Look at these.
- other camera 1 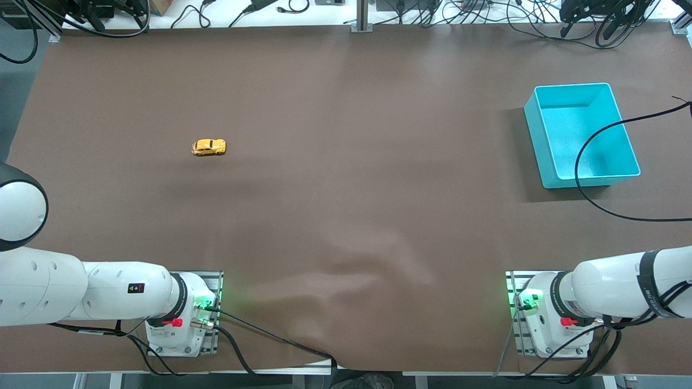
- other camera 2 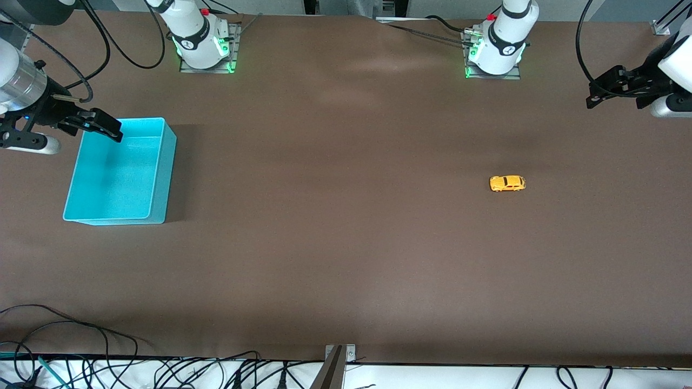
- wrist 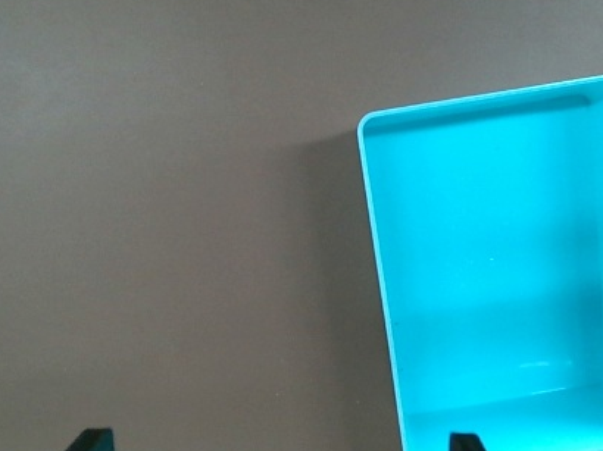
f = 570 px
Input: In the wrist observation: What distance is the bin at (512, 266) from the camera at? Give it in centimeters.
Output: 55.3 cm
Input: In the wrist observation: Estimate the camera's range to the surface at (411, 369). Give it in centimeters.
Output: 57.1 cm
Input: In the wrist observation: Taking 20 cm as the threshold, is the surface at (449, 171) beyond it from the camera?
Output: yes
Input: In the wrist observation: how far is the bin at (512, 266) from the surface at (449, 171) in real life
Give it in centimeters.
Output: 11.5 cm
